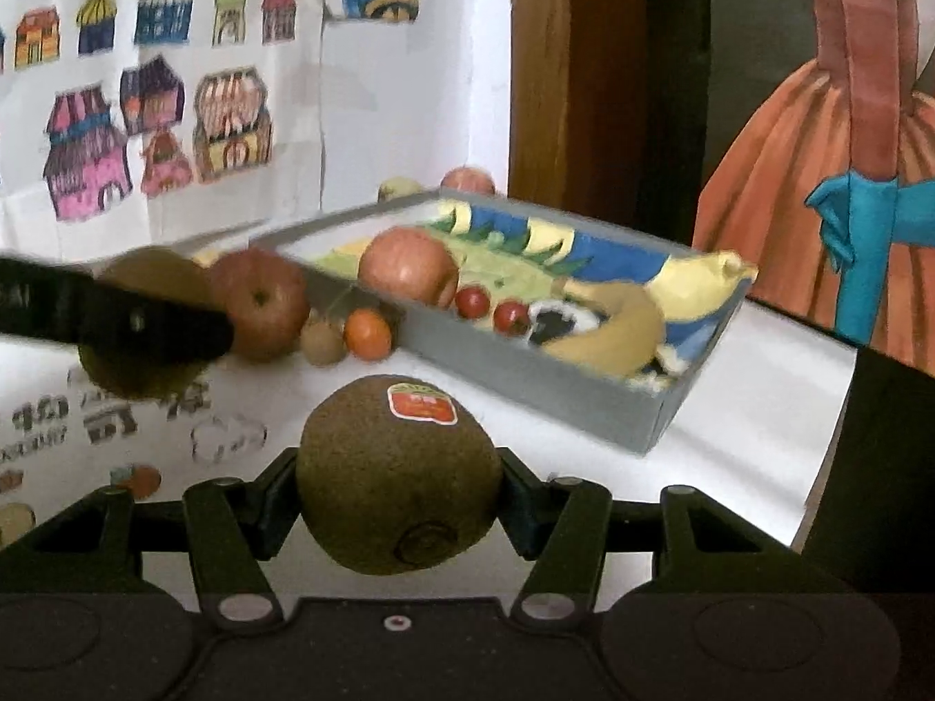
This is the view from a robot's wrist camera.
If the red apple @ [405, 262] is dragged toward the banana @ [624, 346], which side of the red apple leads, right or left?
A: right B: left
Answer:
A
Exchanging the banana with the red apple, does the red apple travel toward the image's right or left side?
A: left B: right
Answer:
B
